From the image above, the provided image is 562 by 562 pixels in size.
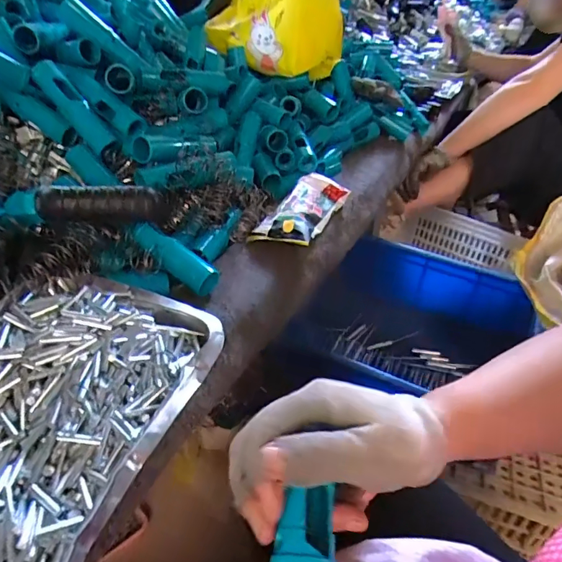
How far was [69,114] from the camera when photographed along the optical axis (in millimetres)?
507

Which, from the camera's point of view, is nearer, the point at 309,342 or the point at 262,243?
the point at 262,243

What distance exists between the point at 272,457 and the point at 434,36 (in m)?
1.763

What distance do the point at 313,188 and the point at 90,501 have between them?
0.453 meters

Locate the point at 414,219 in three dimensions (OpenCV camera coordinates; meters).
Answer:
(0.400, -0.184, 1.364)

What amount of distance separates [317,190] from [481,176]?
742mm

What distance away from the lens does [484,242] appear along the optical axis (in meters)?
1.325

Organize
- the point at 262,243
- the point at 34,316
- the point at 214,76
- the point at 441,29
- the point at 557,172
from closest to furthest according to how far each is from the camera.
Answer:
1. the point at 34,316
2. the point at 262,243
3. the point at 214,76
4. the point at 557,172
5. the point at 441,29

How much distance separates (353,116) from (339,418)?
2.100 feet

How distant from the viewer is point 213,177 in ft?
1.626

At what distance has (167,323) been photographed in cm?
36.7

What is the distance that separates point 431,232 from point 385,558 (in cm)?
111.2

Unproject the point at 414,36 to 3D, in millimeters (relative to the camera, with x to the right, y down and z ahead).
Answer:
(492, -899, 1671)

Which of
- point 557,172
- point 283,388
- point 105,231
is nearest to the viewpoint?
point 105,231

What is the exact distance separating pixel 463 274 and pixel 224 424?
1.874 feet

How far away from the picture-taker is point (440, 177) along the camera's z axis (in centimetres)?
112.6

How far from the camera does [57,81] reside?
0.512 meters

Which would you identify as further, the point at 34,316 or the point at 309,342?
the point at 309,342

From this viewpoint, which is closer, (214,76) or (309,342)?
(214,76)

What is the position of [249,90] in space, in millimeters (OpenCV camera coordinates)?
(-48, -294, 699)

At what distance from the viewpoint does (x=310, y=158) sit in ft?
2.090

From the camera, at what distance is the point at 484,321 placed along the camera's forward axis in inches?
31.93

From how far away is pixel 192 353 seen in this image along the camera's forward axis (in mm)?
349
